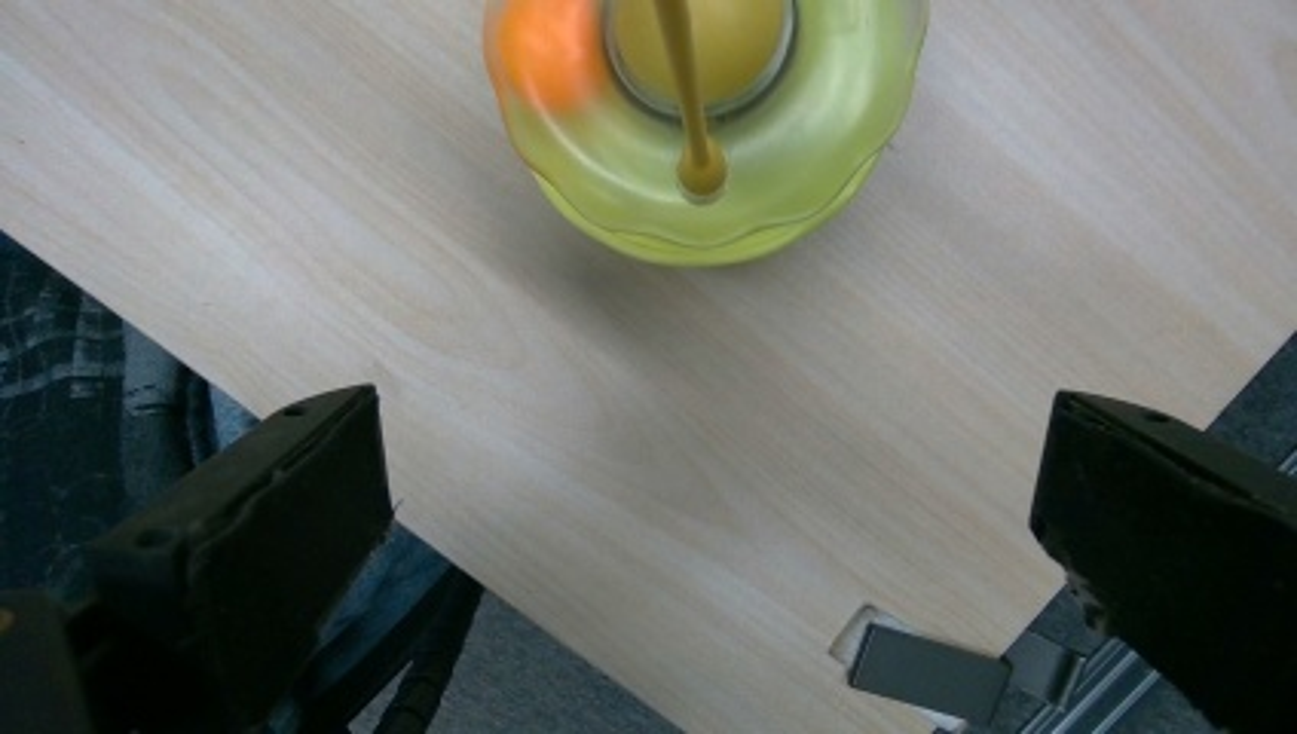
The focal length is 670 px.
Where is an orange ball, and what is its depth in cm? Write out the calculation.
Location: (546, 38)
Edge pixels: (497, 56), (604, 56)
Apparent span = 604 - 497 = 107 px
Real span ~ 2.1 cm
Depth = focal length * real span / apparent span = 670 * 2.1 / 107 = 13.1 cm
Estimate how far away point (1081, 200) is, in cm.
18.2
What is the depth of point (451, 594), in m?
0.32
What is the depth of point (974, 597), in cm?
19.5
